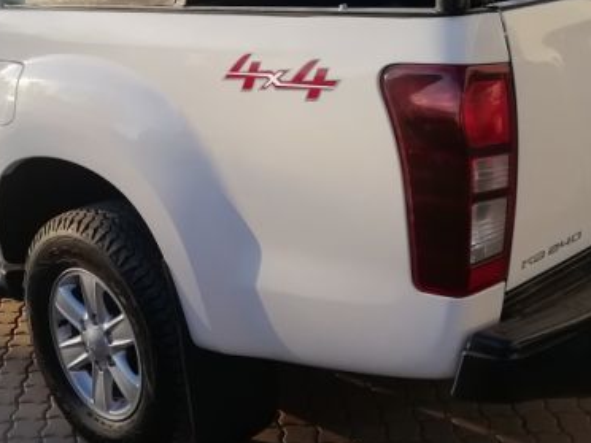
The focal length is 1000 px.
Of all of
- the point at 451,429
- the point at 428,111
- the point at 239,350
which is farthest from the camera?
the point at 451,429

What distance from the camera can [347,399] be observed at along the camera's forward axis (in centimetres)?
365

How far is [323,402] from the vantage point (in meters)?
3.63

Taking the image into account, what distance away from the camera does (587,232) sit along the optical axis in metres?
2.53

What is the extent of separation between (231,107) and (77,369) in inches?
49.9

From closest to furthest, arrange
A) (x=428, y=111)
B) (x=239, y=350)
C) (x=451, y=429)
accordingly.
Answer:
(x=428, y=111) < (x=239, y=350) < (x=451, y=429)

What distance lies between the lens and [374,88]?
85.4 inches

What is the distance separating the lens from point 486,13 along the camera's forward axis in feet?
7.04

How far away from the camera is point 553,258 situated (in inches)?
96.4

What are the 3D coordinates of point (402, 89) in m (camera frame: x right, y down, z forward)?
(0.23, -0.28, 2.13)

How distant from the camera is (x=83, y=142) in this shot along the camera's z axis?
9.22 ft

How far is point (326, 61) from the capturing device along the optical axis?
2.24 metres

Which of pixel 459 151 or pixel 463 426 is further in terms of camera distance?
pixel 463 426

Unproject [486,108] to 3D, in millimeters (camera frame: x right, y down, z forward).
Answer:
(401, -238, 2123)

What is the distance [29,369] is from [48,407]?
0.34m

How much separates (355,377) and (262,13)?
69.4 inches

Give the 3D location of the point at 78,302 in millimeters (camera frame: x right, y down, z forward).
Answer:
(-699, 261, 3179)

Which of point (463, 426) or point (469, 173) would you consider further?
point (463, 426)

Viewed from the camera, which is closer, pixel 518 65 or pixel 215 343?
pixel 518 65

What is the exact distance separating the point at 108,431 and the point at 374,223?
53.6 inches

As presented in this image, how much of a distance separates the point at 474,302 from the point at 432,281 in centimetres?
11

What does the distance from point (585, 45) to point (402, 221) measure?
2.00 ft

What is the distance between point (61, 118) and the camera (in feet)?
9.41
